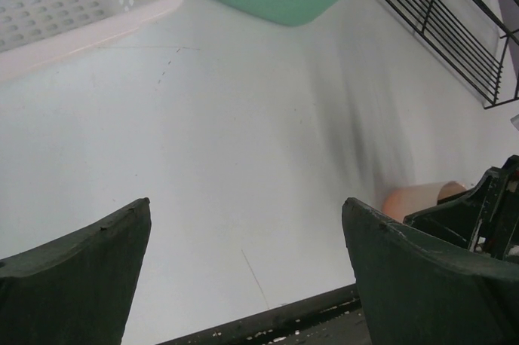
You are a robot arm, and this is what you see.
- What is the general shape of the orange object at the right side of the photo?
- Roughly cylindrical
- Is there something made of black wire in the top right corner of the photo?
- Yes, a black wire rack or basket is partly visible there.
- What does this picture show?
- A gripper's two dark fingers are over a mostly empty white table, with a white perforated basket, a green object, a black wire rack and an orange cup-like object around the edges.
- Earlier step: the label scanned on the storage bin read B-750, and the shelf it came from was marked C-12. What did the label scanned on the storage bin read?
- The storage bin's label read B-750.
- What's the forward offset of the white basket at pixel (41,29) from the fingertips along the tool axis (mm)?
- approx. 215 mm
